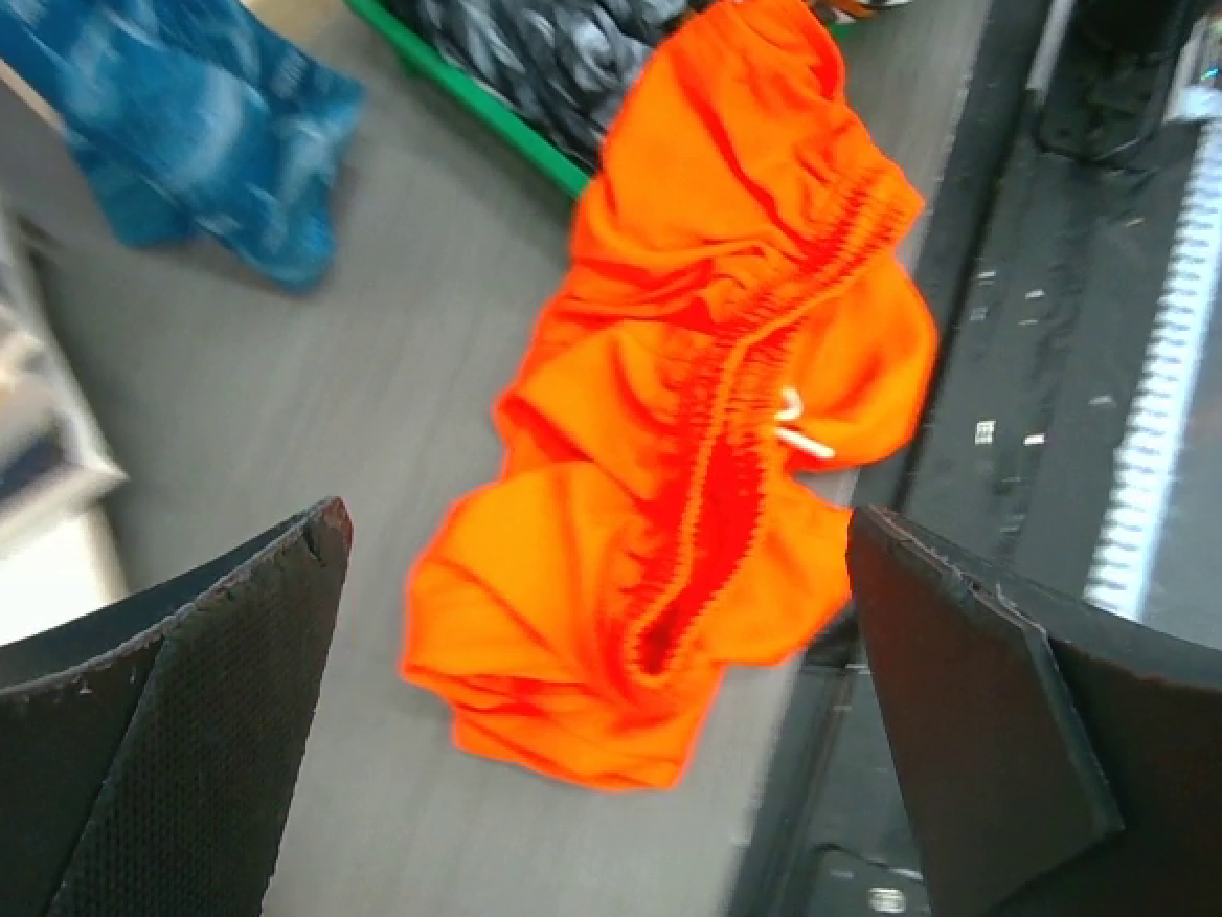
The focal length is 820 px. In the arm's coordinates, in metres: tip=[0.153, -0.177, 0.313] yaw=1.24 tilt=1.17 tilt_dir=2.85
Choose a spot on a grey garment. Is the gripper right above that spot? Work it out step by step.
Grey garment: pixel (551, 5)
Spot straight below the gripper: (659, 603)
Error right in the image ≈ -0.053 m
Error up in the image ≈ 0.316 m
Image right, in the arm's axes = (cos(yaw), sin(yaw)) = (cos(1.24), sin(1.24)) = (0.325, 0.946)
Image up, in the arm's axes = (-sin(yaw), cos(yaw)) = (-0.946, 0.325)
Move = error right × image right + error up × image up = -0.053 × (0.325, 0.946) + 0.316 × (-0.946, 0.325) = (-0.316, 0.053) m
Target = tip + move = (0.153, -0.177) + (-0.316, 0.053) = (-0.163, -0.124) m
Distance to move = √((-0.316)² + 0.053²) = 0.320 m
Lined up (within 0.02 m)? 0.320 ≥ 0.02, so no
